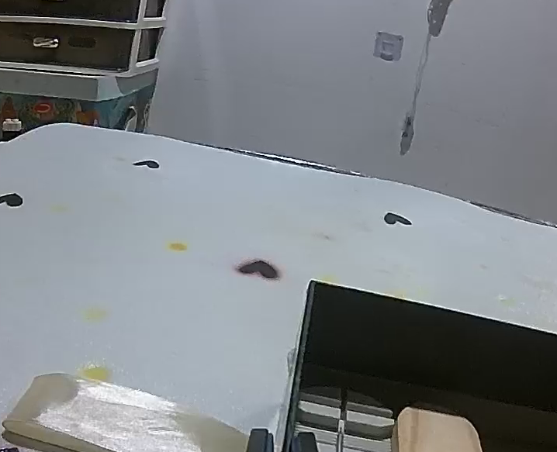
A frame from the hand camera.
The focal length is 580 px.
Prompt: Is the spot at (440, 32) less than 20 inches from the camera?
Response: Nope

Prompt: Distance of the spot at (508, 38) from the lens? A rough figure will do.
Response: Approx. 43 inches

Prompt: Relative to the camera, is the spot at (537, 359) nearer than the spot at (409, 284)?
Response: Yep

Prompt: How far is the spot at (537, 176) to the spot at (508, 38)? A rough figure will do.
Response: Approx. 12 inches

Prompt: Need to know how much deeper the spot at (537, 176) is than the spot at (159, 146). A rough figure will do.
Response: Approx. 22 inches

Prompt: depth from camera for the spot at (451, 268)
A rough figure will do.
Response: Approx. 18 inches

